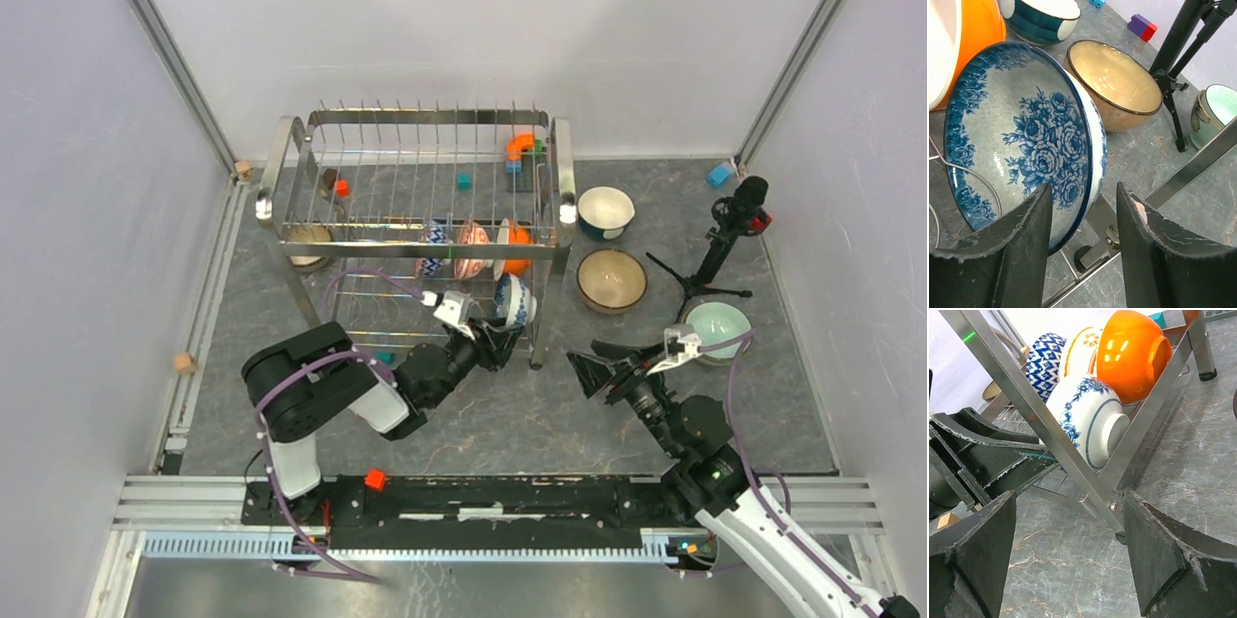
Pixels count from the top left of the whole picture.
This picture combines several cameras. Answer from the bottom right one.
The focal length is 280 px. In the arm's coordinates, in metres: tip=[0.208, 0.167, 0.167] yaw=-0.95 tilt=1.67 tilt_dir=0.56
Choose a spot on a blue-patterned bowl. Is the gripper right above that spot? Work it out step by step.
Blue-patterned bowl: at (1045, 361)
Spot straight below the gripper: (1160, 595)
Gap right in the picture: about -0.061 m
Gap up in the picture: about 0.305 m
Picture right, in the arm's axes = (cos(yaw), sin(yaw)) = (cos(-0.95), sin(-0.95)) = (0.582, -0.813)
Picture up, in the arm's axes = (-sin(yaw), cos(yaw)) = (0.813, 0.582)
Move = gap right * picture right + gap up * picture up = -0.061 * (0.582, -0.813) + 0.305 * (0.813, 0.582) = (0.212, 0.227) m
New position = tip + move = (0.208, 0.167) + (0.212, 0.227) = (0.420, 0.394) m
Distance to move = sqrt(0.212^2 + 0.227^2) = 0.311 m
Lined up (within 0.02 m)? 0.311 >= 0.02, so no
